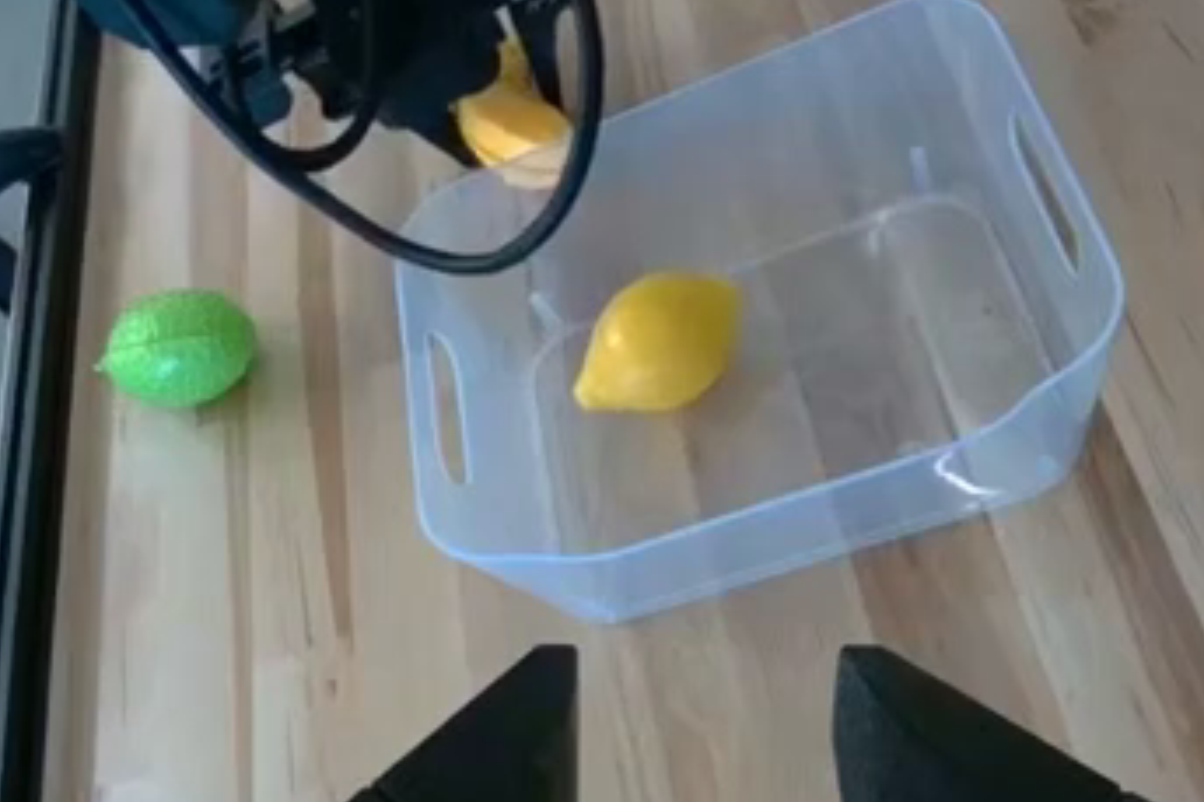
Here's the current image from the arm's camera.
Q1. If the green fruit at column 183, row 337 stays put and the yellow lemon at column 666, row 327 is nudged sideways toward it, is the yellow lemon nudged left or right?
A1. left

Q2. Would choosing the green fruit at column 183, row 337 be an error if the request was for whichever of the green fruit at column 183, row 337 and the yellow lemon is further left in the image?
A2. no

